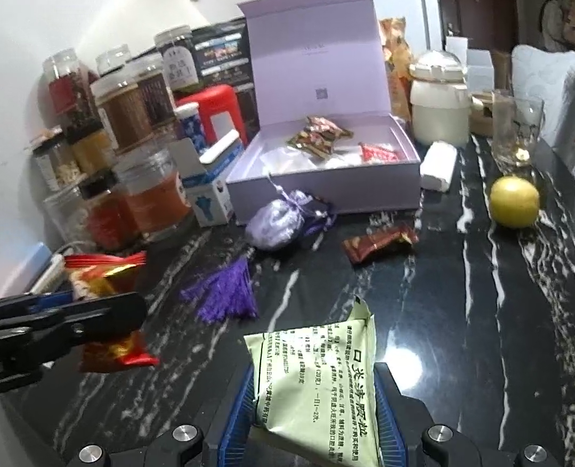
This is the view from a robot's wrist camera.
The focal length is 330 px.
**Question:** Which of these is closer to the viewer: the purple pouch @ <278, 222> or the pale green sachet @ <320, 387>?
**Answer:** the pale green sachet

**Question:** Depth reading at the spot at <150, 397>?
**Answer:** 21.7 cm

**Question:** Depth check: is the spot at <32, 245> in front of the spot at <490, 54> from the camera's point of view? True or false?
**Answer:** true

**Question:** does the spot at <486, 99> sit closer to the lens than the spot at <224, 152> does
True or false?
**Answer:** false

